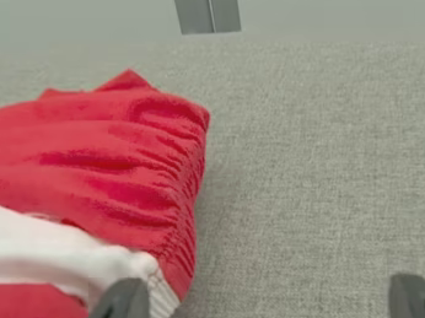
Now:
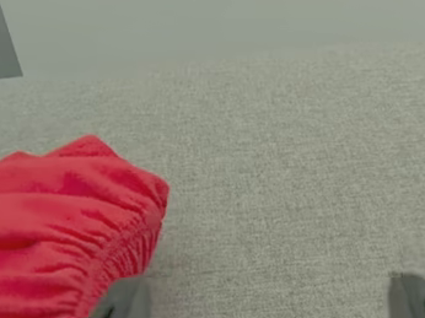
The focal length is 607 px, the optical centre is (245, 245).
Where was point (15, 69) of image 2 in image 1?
[235, 29]
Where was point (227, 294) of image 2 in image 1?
out of view
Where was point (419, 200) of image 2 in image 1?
out of view
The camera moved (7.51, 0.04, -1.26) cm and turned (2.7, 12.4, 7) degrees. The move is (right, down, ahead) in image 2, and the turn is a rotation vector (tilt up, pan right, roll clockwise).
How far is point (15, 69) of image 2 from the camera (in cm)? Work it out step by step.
In image 1: (235, 29)
Lens distortion: small
Without the rotation = (235, 29) rotated by (-2.7, -12.4, -7) degrees = (77, 65)
Shift in x = 77 - 15 = 62 px
Pixels from centre = 77 - 245 = -168 px
Depth = (focal length * move right - pixels from centre * move ahead) / shift = (607 * 7.51 - (-168) * (-1.26)) / 62 = (4558.57 - 211.68) / 62 = 4346.89 / 62 = 70.1 cm
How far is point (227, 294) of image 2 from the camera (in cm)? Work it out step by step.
In image 1: out of view, so can't triangulate
Depth by eye ≈ 20.9 cm
